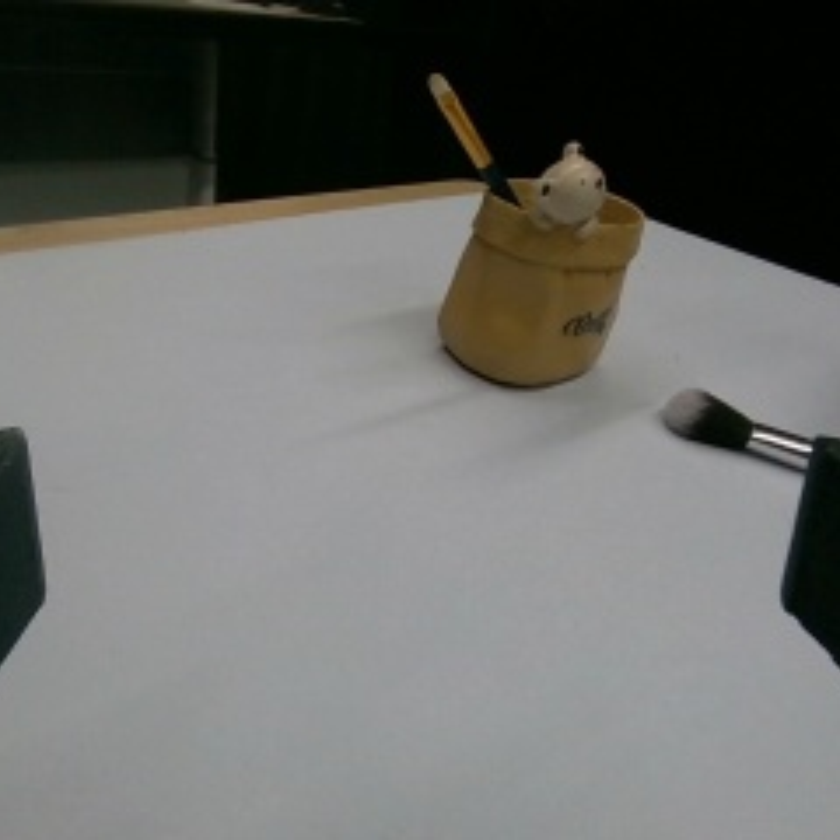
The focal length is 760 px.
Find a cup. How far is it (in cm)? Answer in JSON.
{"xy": [530, 313], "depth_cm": 33.0}
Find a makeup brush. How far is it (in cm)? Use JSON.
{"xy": [698, 414], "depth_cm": 32.5}
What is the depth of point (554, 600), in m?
0.236
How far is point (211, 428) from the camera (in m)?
0.294
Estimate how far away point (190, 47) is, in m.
1.677
